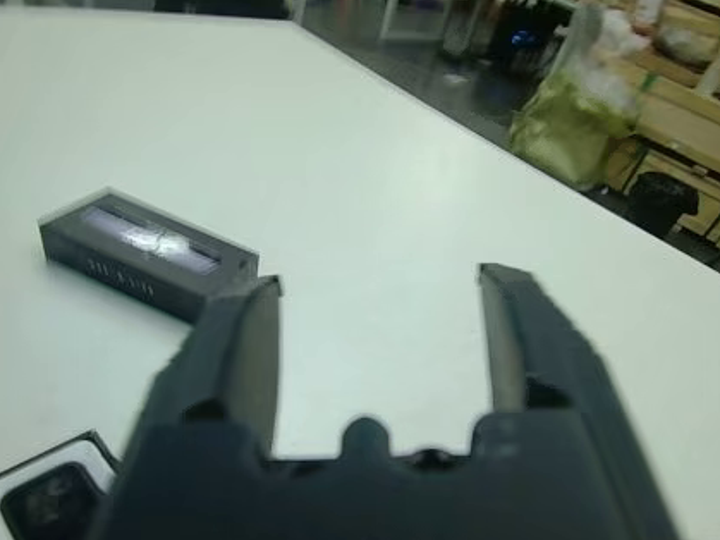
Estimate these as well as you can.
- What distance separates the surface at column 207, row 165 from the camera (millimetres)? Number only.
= 444
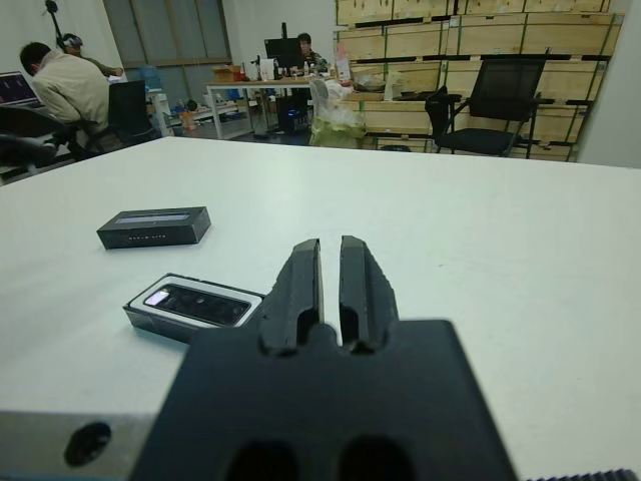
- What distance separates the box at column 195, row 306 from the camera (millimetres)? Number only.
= 234
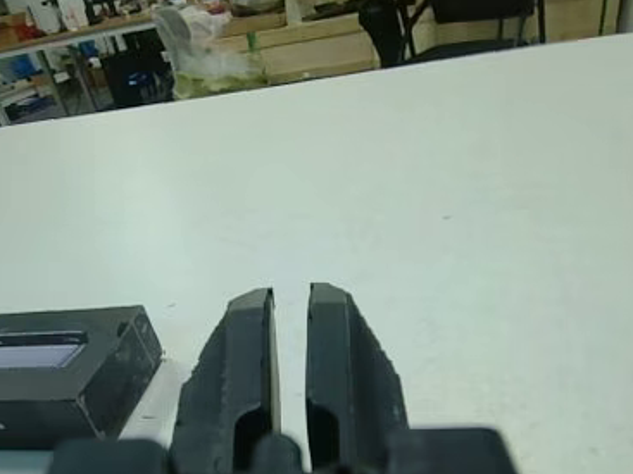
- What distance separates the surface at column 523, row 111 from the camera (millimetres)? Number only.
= 427
